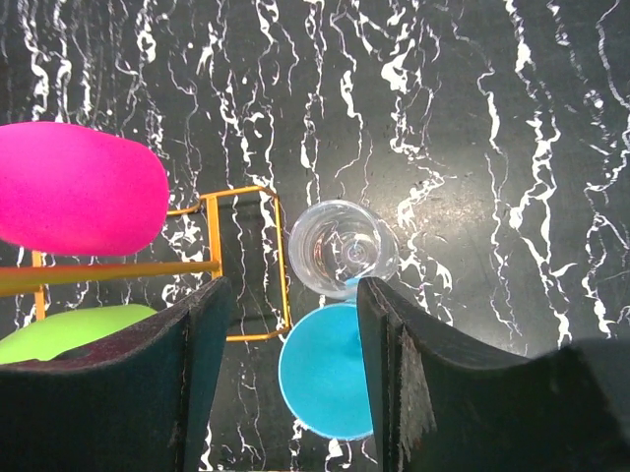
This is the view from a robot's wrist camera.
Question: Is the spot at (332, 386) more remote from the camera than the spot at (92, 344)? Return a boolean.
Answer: true

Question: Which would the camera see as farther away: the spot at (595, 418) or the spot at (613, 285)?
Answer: the spot at (613, 285)

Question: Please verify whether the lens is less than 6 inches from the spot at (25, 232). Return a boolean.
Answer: false

